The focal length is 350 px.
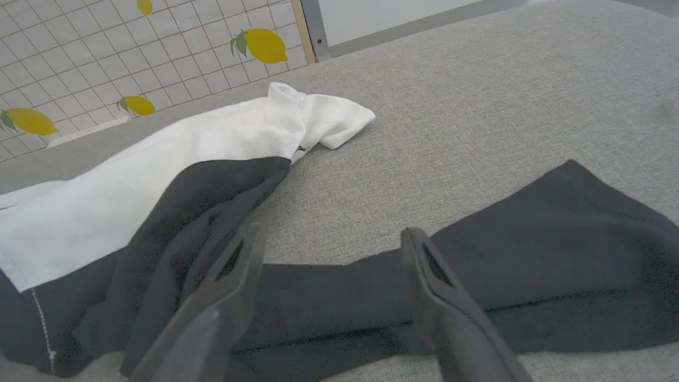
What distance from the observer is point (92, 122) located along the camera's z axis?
0.832 meters

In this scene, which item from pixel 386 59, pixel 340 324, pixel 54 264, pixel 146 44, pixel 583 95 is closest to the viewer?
pixel 340 324

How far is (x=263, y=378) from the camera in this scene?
0.493 ft

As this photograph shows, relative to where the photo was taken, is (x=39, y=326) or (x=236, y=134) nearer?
(x=39, y=326)

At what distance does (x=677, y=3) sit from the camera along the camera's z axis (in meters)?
0.927

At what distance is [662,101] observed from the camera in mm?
238

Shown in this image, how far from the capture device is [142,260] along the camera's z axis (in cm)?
17.5

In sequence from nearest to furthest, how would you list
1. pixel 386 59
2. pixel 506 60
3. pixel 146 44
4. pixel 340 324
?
pixel 340 324
pixel 506 60
pixel 386 59
pixel 146 44

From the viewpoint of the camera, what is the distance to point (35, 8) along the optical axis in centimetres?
65.4

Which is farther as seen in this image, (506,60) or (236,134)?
(506,60)

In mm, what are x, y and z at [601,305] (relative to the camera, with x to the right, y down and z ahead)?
(109, 47, 149)

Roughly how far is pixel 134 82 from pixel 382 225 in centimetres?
82.0

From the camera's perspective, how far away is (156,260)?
178 mm

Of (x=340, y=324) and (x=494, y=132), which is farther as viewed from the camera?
(x=494, y=132)

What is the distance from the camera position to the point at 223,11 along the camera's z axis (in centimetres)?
73.7

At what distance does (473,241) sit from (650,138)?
0.451 feet

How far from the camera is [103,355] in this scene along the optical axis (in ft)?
0.526

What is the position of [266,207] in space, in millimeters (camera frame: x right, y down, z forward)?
(-45, 11, 220)

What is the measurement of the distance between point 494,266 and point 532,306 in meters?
0.021

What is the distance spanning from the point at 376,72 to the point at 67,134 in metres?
0.864

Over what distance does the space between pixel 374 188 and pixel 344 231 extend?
3.6cm

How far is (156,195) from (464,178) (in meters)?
0.179

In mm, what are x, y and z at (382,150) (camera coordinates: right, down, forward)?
(29, -27, 241)
